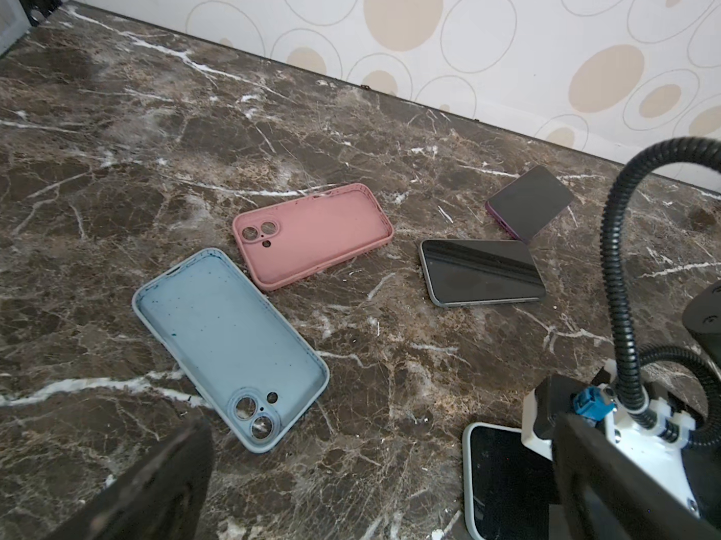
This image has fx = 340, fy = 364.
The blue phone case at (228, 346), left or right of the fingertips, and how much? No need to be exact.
The horizontal offset in the image from the tool tip to the blue phone case at (228, 346) is 12 cm left.
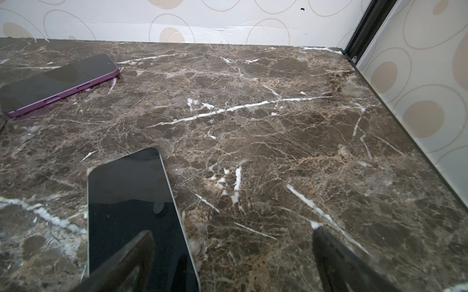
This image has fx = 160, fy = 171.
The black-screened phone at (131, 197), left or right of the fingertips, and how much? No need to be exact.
The horizontal offset in the image from the tool tip to the black-screened phone at (131, 197) is 10 cm left.
